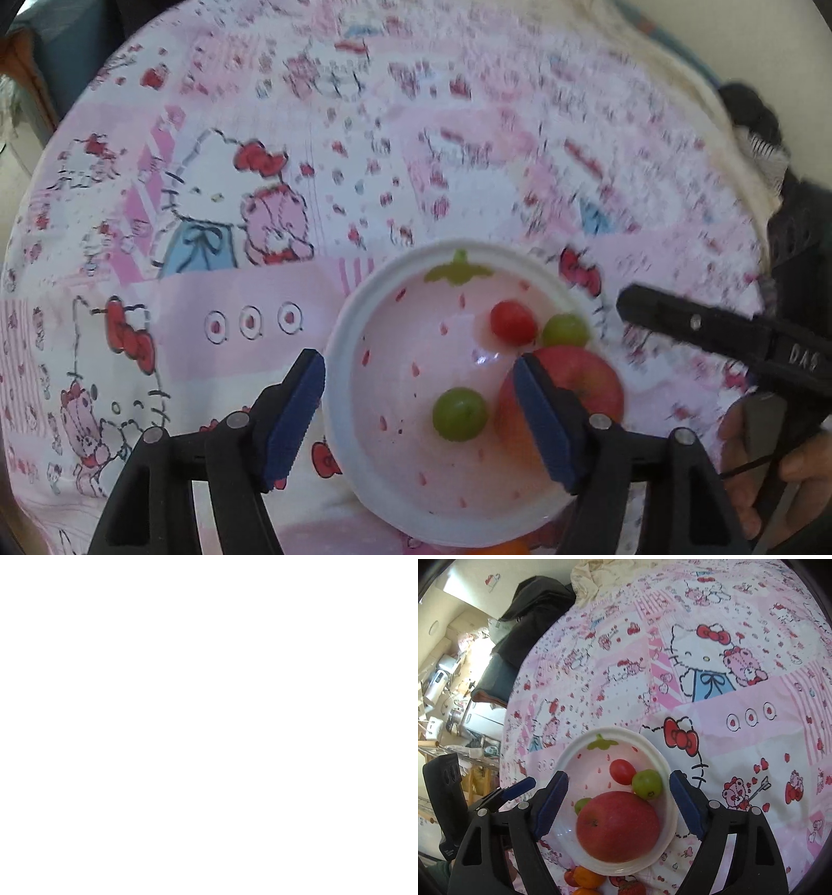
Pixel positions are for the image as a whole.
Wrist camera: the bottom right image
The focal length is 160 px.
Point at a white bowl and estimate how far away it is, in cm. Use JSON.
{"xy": [660, 763], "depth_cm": 15.7}
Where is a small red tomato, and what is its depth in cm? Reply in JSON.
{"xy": [622, 771], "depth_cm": 18.0}
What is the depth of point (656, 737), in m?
0.18
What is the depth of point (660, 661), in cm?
19.4
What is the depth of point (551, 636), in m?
0.45
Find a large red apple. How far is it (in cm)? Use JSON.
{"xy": [617, 826], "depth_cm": 11.6}
